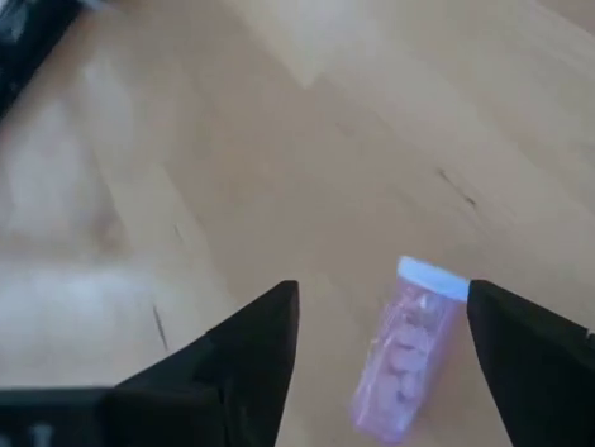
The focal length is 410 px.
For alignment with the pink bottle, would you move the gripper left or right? Right.
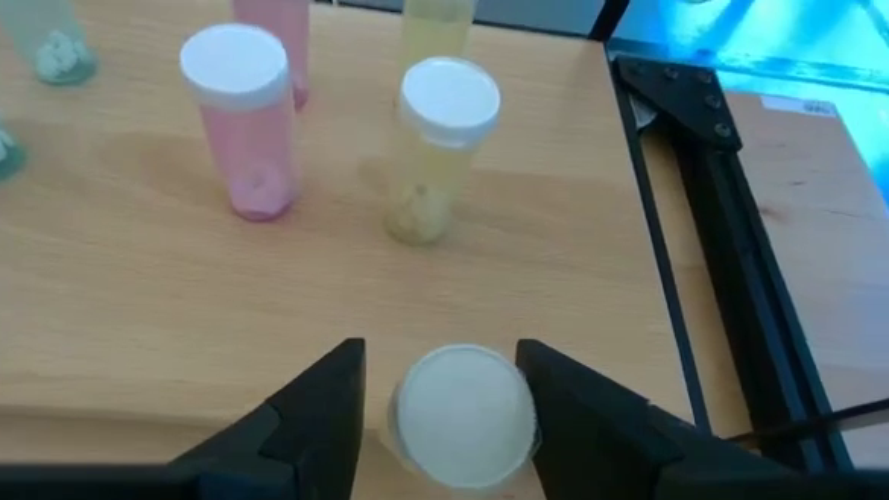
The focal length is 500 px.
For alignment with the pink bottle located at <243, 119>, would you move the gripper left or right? Left.
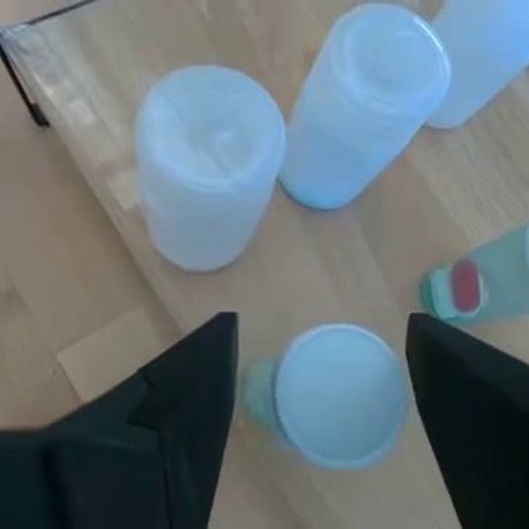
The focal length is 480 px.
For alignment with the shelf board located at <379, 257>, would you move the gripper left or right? Right.
